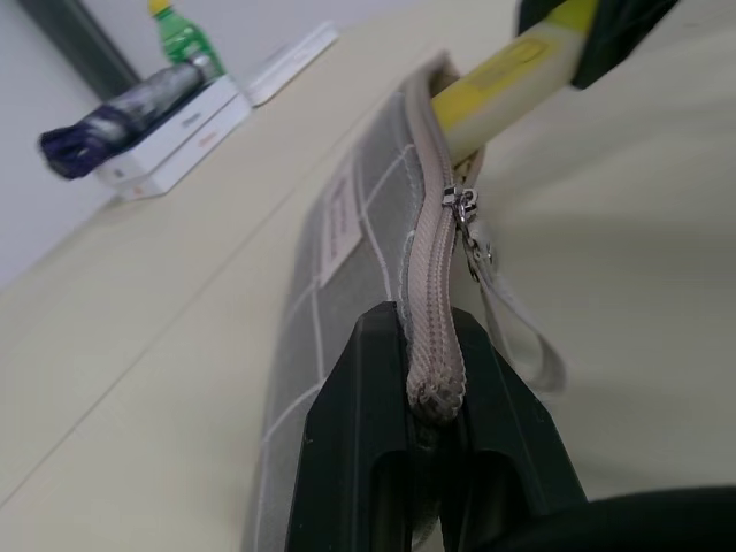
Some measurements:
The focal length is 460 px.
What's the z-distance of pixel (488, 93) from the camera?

approx. 14.5cm

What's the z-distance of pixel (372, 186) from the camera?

approx. 14.1cm

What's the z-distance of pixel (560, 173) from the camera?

approx. 20.4cm

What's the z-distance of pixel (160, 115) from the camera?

approx. 51.2cm

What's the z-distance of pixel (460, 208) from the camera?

approx. 9.5cm

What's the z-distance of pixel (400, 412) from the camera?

approx. 6.1cm

